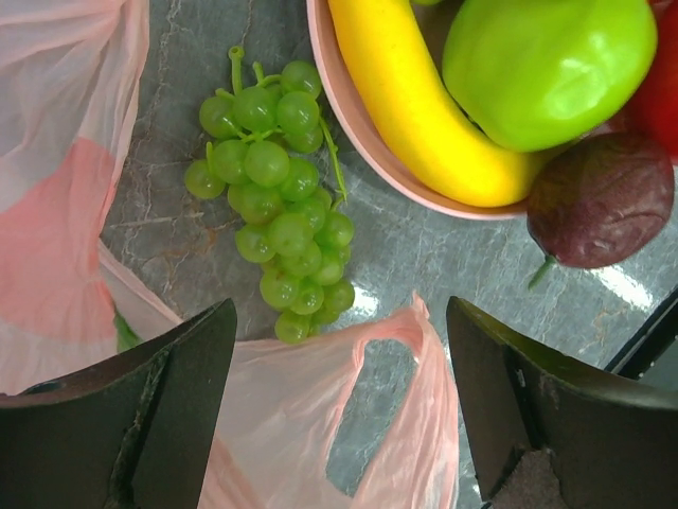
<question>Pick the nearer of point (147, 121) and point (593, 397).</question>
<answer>Point (593, 397), it seems.</answer>
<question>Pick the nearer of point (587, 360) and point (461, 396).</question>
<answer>Point (461, 396), it seems.</answer>
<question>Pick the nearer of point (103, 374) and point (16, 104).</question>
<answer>Point (103, 374), it seems.</answer>
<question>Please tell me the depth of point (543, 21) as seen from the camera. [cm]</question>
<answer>14.5 cm.</answer>
